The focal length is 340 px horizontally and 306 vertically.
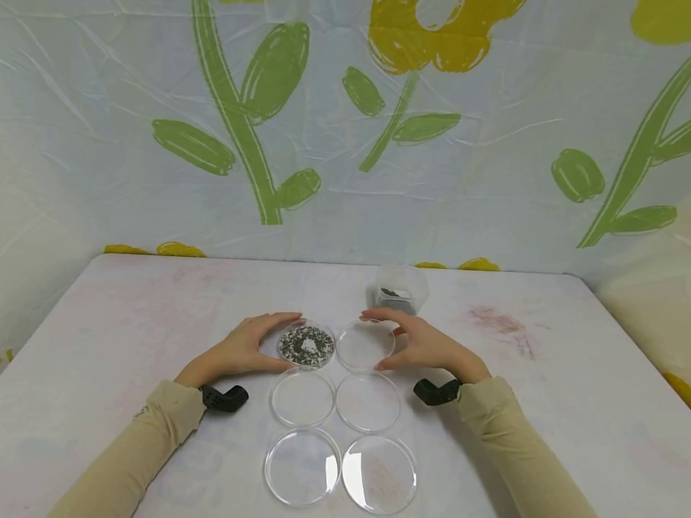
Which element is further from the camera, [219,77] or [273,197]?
[273,197]

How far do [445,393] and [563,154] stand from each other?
0.44m

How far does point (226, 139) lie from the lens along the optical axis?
1.619 feet

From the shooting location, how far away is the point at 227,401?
43.3 centimetres

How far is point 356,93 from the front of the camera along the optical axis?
1.467 ft

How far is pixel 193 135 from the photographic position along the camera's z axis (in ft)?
1.57

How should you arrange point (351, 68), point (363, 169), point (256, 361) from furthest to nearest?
point (363, 169) > point (256, 361) > point (351, 68)

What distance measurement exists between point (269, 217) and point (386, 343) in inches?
12.44

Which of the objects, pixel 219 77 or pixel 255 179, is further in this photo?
pixel 255 179

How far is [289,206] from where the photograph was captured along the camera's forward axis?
586 mm

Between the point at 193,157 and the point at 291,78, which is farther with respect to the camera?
the point at 193,157

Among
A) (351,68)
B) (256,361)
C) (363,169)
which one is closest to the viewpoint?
(351,68)

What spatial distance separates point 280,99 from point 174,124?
153mm

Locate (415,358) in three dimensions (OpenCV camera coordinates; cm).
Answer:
(9.2, 14.4, 45.1)

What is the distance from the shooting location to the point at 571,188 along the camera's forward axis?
58.4cm

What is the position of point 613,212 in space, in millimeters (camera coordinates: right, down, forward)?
(475, -91, 612)

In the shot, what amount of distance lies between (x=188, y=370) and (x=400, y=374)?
302 mm

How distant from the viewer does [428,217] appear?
0.61 meters

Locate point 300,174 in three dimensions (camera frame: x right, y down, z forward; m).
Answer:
(-0.072, -0.148, 0.537)

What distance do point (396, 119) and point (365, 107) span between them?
0.05 metres

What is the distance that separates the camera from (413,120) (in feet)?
1.58

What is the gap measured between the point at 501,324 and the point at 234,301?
1.584 ft

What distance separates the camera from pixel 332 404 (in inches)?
18.52
